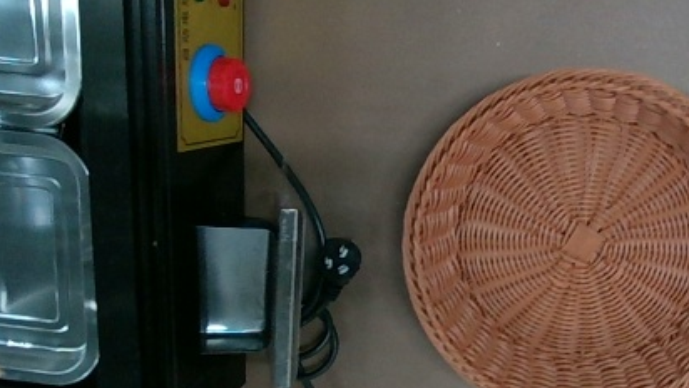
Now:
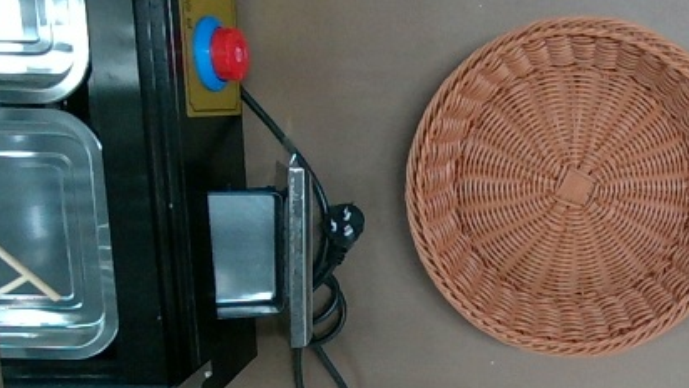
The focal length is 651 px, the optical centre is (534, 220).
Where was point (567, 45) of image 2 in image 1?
[585, 97]
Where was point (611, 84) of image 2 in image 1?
[630, 139]
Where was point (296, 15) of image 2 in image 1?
[306, 41]
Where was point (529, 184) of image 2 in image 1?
[534, 237]
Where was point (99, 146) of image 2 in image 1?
[87, 175]
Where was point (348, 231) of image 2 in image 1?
[343, 270]
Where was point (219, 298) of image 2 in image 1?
[204, 331]
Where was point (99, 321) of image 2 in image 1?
[81, 348]
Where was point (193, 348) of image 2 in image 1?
[170, 387]
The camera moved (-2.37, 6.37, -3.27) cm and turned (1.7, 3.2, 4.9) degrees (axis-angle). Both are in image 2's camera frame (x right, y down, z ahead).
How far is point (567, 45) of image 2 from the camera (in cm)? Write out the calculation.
In image 1: (585, 97)
Lens distortion: small
Without the rotation = (585, 97) rotated by (-1.7, -3.2, -4.9) degrees = (539, 115)
Parallax in y = 115 - 45 = 70 px
Pixels from centre = 115 - 220 = -105 px
Depth = (focal length * move down - pixels from centre * move ahead) / parallax = (651 * 6.37 - (-105) * (-3.27)) / 70 = (4146.87 - 343.35) / 70 = 3803.52 / 70 = 54.3 cm
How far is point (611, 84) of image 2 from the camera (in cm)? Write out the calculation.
In image 1: (630, 139)
Lens distortion: small
Without the rotation = (630, 139) rotated by (-1.7, -3.2, -4.9) degrees = (587, 153)
Parallax in y = 153 - 84 = 69 px
Pixels from centre = 153 - 220 = -67 px
Depth = (focal length * move down - pixels from centre * move ahead) / parallax = (651 * 6.37 - (-67) * (-3.27)) / 69 = (4146.87 - 219.09) / 69 = 3927.78 / 69 = 56.9 cm
